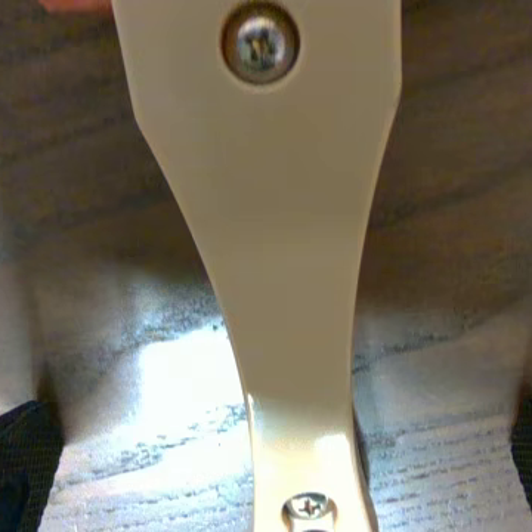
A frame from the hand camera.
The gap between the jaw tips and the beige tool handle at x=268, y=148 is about 2.4 inches.
